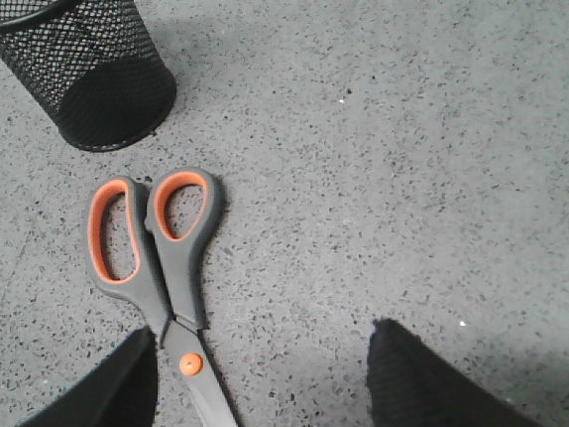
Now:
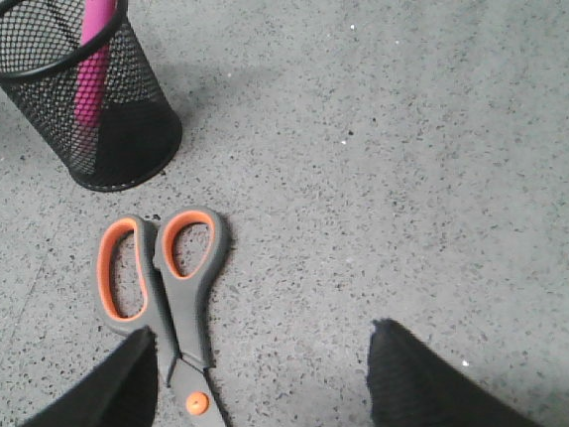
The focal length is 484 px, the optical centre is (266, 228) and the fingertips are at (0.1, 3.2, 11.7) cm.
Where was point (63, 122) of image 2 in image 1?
[51, 79]
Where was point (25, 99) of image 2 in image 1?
[9, 51]
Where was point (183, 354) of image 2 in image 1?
[177, 315]
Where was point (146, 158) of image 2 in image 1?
[138, 118]
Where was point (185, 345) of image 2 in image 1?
[178, 307]
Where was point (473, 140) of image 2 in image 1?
[475, 98]
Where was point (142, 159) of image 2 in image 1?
[134, 119]
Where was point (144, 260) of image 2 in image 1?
[135, 223]
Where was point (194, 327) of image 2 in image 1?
[187, 288]
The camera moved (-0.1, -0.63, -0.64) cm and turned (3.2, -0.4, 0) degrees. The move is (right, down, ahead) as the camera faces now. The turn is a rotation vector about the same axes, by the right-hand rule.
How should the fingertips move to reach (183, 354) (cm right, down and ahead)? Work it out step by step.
Same point in image 1: (177, 315)
Lens distortion: small, but the point shifts too little to triangulate reliably
Depth by eye: about 23.7 cm
Right of the camera = (x - centre x) * depth / focal length = (183 - 266) * 23.7 / 484 = -4.1 cm
Down from the camera = (y - centre y) * depth / focal length = (354 - 228) * 23.7 / 484 = 6.2 cm
From the fingertips = (right, down, depth) - fingertips = (-4.1, 6.2, 23.7) - (0.1, 3.2, 11.7) = (-4.2, 3.0, 12.0) cm
Would closing now pinch that exact spot? no
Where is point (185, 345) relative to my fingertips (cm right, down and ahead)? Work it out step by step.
Same point in image 1: (178, 307)
Lens distortion: small
Corrected for the turn = (178, 307) rotated by (-3.2, 0.4, 0) degrees = (181, 335)
Parallax in y = 335 - 345 = -10 px
Pixels from centre = 335 - 228 = 107 px
Depth = (focal length * move down - pixels from centre * move ahead) / parallax = (484 * (-0.63) - 107 * (-0.64)) / (-10) = (-304.92 - (-68.48)) / (-10) = -236.44 / (-10) = 23.6 cm
Right of the camera = (x - centre x) * depth / focal length = (185 - 266) * 23.6 / 484 = -3.9 cm
Down from the camera = (y - centre y) * depth / focal length = (345 - 228) * 23.6 / 484 = 5.7 cm
From the fingertips = (right, down, depth) - fingertips = (-3.9, 5.7, 23.6) - (0.1, 3.2, 11.7) = (-4.0, 2.5, 11.9) cm
Would closing now pinch that exact spot? no
